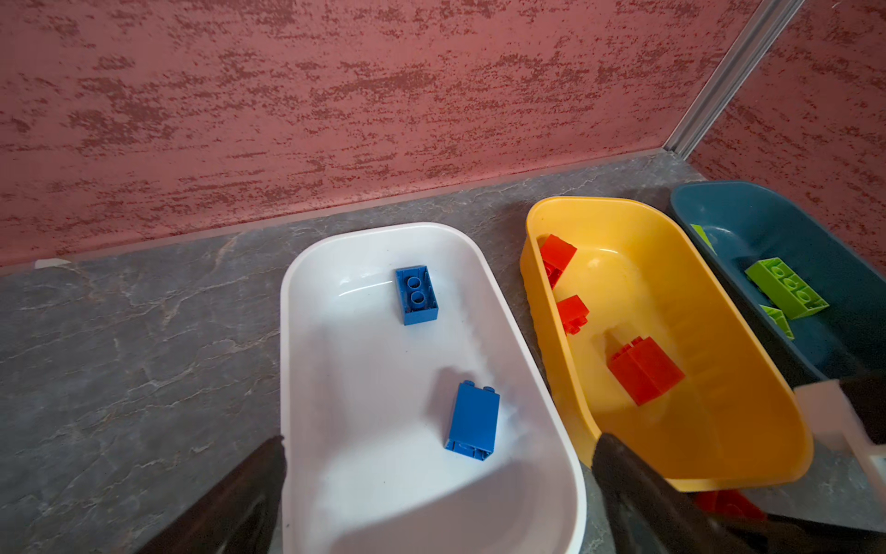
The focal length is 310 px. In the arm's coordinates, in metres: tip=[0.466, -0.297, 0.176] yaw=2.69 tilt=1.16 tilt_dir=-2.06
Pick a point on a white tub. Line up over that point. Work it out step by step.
White tub: pixel (380, 491)
Where the gripper would land: (416, 508)
Offset right in the picture ~ -0.025 m
Offset up in the picture ~ 0.009 m
Picture right, in the arm's axes = (cos(yaw), sin(yaw)) = (cos(2.69), sin(2.69)) = (-0.900, 0.436)
Picture up, in the arm's axes = (-sin(yaw), cos(yaw)) = (-0.436, -0.900)
Move = offset right * picture right + offset up * picture up = -0.025 * (-0.900, 0.436) + 0.009 * (-0.436, -0.900) = (0.019, -0.019) m
Goal = tip + move = (0.466, -0.297) + (0.019, -0.019) = (0.485, -0.316) m
Distance to move = sqrt(0.019**2 + (-0.019)**2) = 0.027 m
Lined up before moving (within 0.02 m)? 0.027 >= 0.02, so no
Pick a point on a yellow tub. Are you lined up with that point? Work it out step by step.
Yellow tub: pixel (721, 433)
Where the gripper would land: (416, 508)
Offset right in the picture ~ 0.249 m
Offset up in the picture ~ 0.044 m
Picture right, in the arm's axes = (cos(yaw), sin(yaw)) = (cos(2.69), sin(2.69)) = (-0.900, 0.436)
Picture up, in the arm's axes = (-sin(yaw), cos(yaw)) = (-0.436, -0.900)
Move = offset right * picture right + offset up * picture up = 0.249 * (-0.900, 0.436) + 0.044 * (-0.436, -0.900) = (-0.243, 0.069) m
Goal = tip + move = (0.466, -0.297) + (-0.243, 0.069) = (0.223, -0.228) m
Distance to move = sqrt((-0.243)**2 + 0.069**2) = 0.253 m
Lined up (within 0.02 m)? 0.253 >= 0.02, so no
